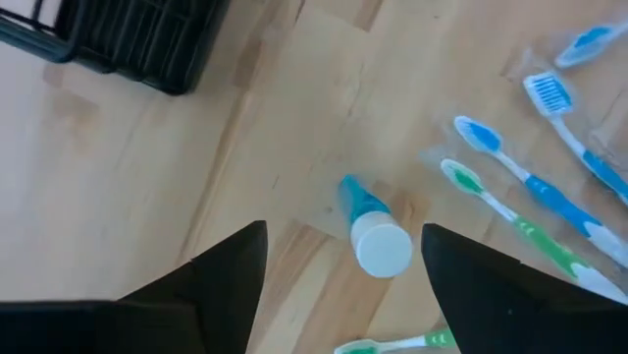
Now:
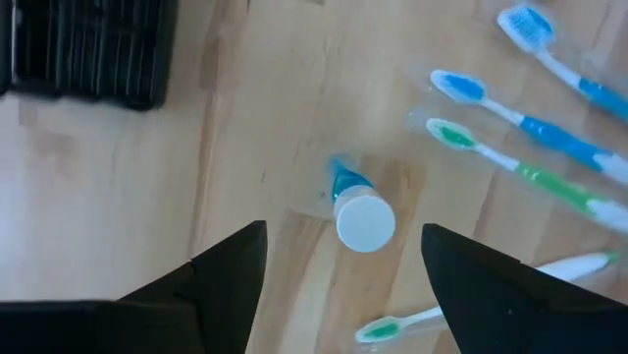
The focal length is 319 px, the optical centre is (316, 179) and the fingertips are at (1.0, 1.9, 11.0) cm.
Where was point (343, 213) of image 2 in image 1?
[367, 237]
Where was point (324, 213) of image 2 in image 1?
[328, 229]
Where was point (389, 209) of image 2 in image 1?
[408, 241]
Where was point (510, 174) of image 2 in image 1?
[507, 224]
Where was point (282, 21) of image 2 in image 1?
[326, 37]
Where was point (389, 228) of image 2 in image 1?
[405, 259]
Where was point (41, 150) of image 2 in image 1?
[59, 112]
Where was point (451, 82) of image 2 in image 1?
[473, 129]
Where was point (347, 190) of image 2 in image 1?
[369, 214]
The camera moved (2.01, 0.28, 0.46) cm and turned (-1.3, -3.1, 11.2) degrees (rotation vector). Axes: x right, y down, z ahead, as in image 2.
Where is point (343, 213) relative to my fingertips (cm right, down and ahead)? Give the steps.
Match in image 1: (367, 237)
Lens distortion: small
Without the rotation = (367, 237) rotated by (1.3, 3.1, -11.2) degrees = (394, 217)
Disparity in x = 394 - 343 = 51 px
Pixels from centre = 394 - 316 = 78 px
Depth = (focal length * move right - pixels from centre * move ahead) / disparity = (319 * 2.01 - 78 * 0.46) / 51 = (641.19 - 35.88) / 51 = 605.31 / 51 = 11.9 cm
Right of the camera = (x - centre x) * depth / focal length = (343 - 316) * 11.9 / 319 = 1.0 cm
Down from the camera = (y - centre y) * depth / focal length = (213 - 179) * 11.9 / 319 = 1.3 cm
From the fingertips = (right, down, depth) - fingertips = (1.0, 1.3, 11.9) - (1.0, 1.9, 11.0) = (0.0, -0.6, 0.9) cm
Would the fingertips close on that exact spot? maybe
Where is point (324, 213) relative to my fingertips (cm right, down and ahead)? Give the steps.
Match in image 1: (328, 229)
Lens distortion: small
Without the rotation = (328, 229) rotated by (1.3, 3.1, -11.2) degrees = (354, 217)
Disparity in x = 354 - 324 = 30 px
Pixels from centre = 354 - 316 = 38 px
Depth = (focal length * move right - pixels from centre * move ahead) / disparity = (319 * 2.01 - 38 * 0.46) / 30 = (641.19 - 17.48) / 30 = 623.71 / 30 = 20.8 cm
Right of the camera = (x - centre x) * depth / focal length = (324 - 316) * 20.8 / 319 = 0.5 cm
Down from the camera = (y - centre y) * depth / focal length = (213 - 179) * 20.8 / 319 = 2.2 cm
From the fingertips = (right, down, depth) - fingertips = (0.5, 2.2, 20.8) - (1.0, 1.9, 11.0) = (-0.5, 0.3, 9.8) cm
Would the fingertips close on that exact spot? no
